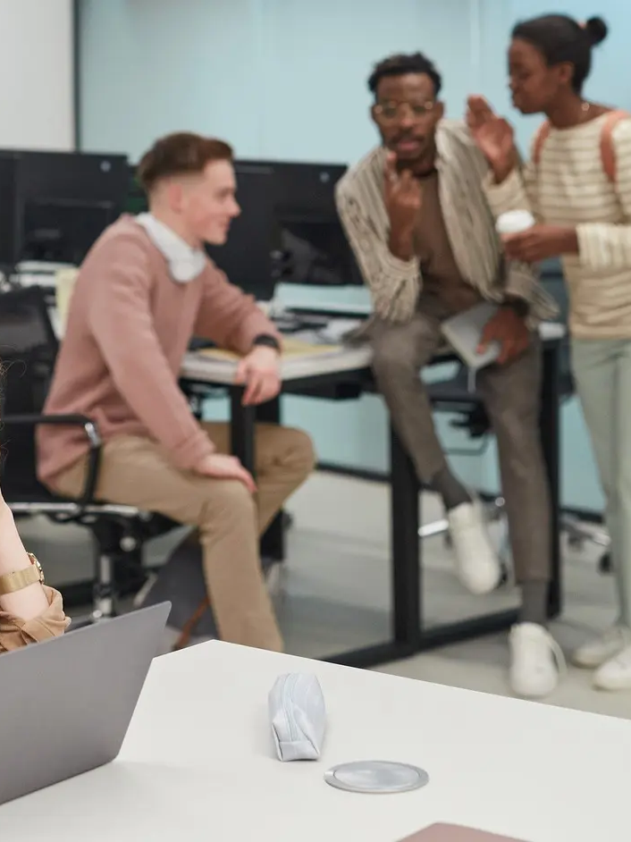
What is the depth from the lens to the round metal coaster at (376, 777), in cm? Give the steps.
Edges: (324, 776), (428, 776)
Actual size across the line of sight ≈ 10.7 cm
Apparent size = 428 - 324 = 104 px
Focal length ≈ 1710 px
Distance from the camera = focal length × actual size / apparent size = 1710 × 10.7 / 104 = 175.9 cm
